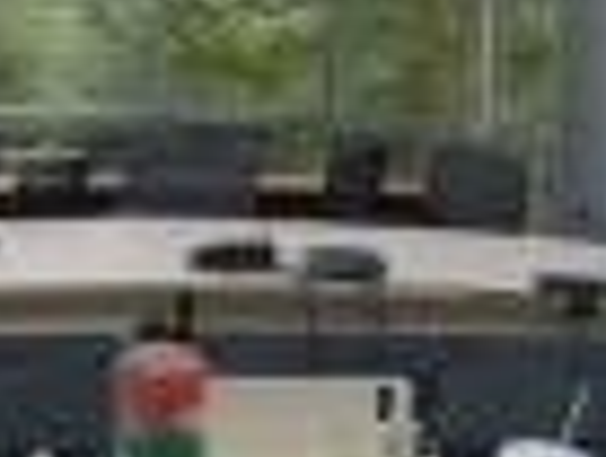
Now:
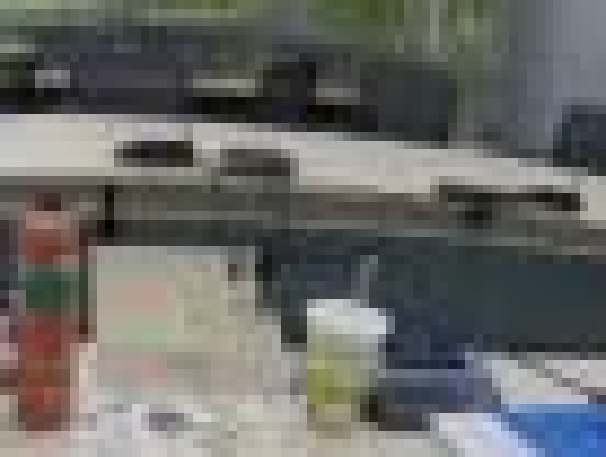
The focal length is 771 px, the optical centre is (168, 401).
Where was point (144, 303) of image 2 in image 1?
[273, 453]
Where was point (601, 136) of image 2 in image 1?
out of view
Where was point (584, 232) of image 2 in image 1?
out of view
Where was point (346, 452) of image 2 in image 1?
out of view
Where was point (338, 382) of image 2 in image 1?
out of view
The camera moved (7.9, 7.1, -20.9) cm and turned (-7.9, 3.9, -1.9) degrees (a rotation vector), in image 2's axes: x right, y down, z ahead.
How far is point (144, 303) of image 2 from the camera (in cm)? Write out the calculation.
In image 1: (273, 453)
Lens distortion: small
Without the rotation = (273, 453) rotated by (7.9, -3.9, 1.9) degrees = (220, 349)
Shift in x = 220 − 144 = 76 px
Pixels from centre = 220 − 168 = 52 px
Depth = (focal length × move right − pixels from centre × move ahead) ÷ shift = (771 × 7.9 − 52 × (-20.9)) ÷ 76 = (6090.9 − (-1086.8)) ÷ 76 = 7177.7 ÷ 76 = 94.4 cm
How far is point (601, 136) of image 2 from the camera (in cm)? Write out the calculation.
In image 1: out of view, so can't triangulate
Estimated depth ≈ 328.0 cm
